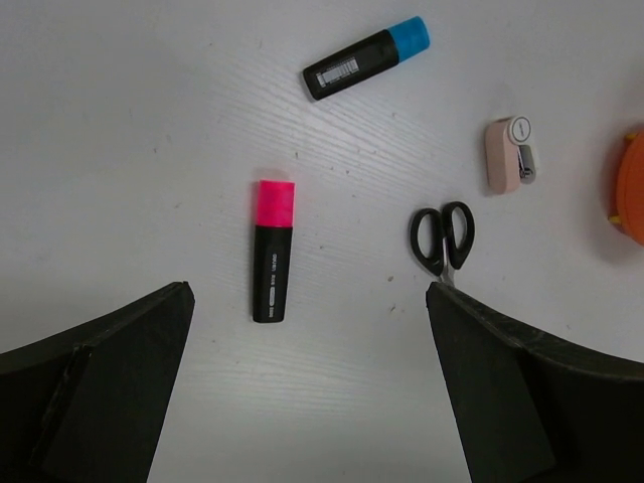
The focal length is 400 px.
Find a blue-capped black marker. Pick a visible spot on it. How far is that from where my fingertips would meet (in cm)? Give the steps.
Where the fingertips would meet: pixel (309, 290), depth ≈ 14.9 cm
Blue-capped black marker: pixel (365, 59), depth ≈ 28.7 cm
Forward = object depth - fingertip depth = 28.7 - 14.9 = 13.8 cm
Right of the fingertips ≈ 3.6 cm
Down from the fingertips ≈ -15.3 cm
Total distance = sqrt(forward^2 + right^2 + down^2) = sqrt(13.8^2 + 3.6^2 + (-15.3)^2) = 20.9 cm
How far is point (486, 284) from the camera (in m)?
0.377
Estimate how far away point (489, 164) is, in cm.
35.3
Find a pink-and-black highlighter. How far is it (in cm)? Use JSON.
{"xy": [273, 252], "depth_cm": 28.0}
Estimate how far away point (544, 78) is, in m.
0.370
